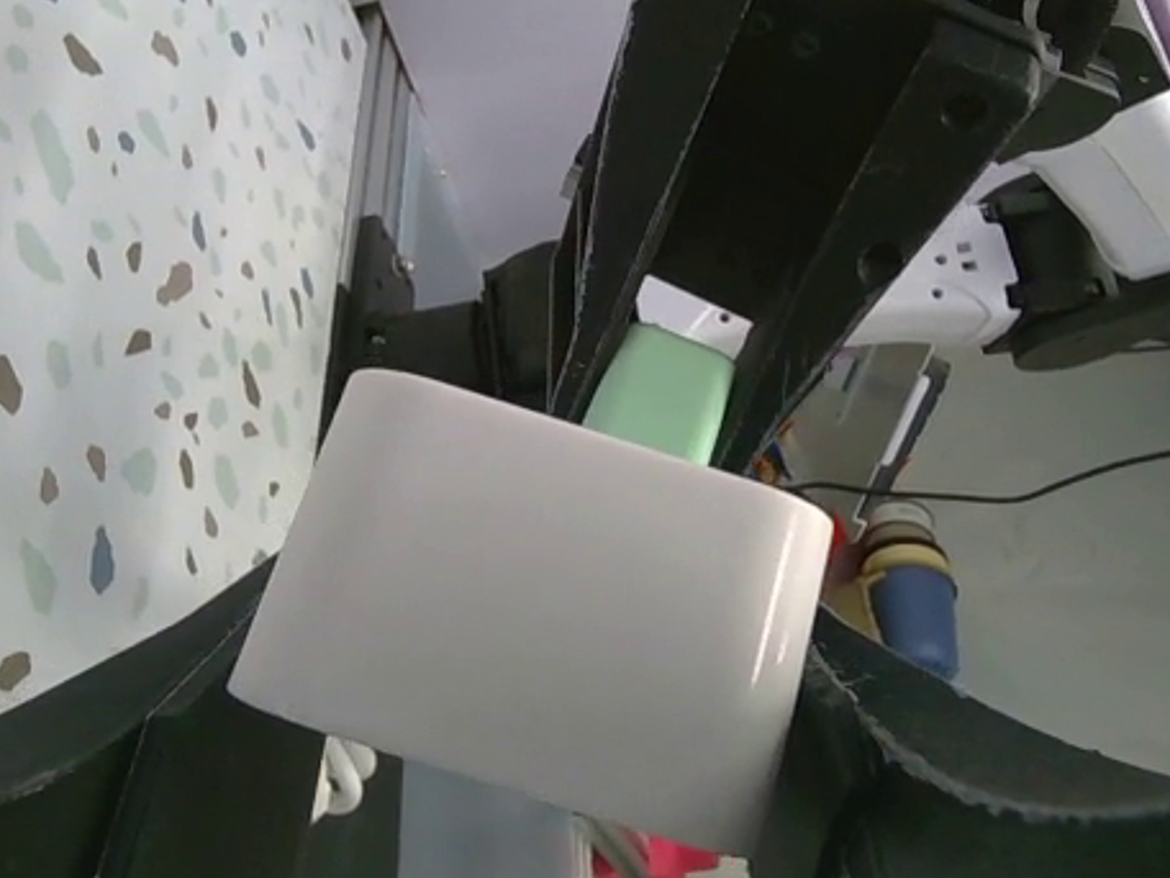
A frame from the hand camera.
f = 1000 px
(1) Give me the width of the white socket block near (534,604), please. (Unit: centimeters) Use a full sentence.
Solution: In reality, the white socket block near (534,604) is 3.0 cm wide.
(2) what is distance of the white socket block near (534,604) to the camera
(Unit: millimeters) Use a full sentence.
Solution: The depth of the white socket block near (534,604) is 84 mm.
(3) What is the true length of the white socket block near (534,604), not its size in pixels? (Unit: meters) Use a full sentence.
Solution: The true length of the white socket block near (534,604), not its pixel size, is 0.046 m.
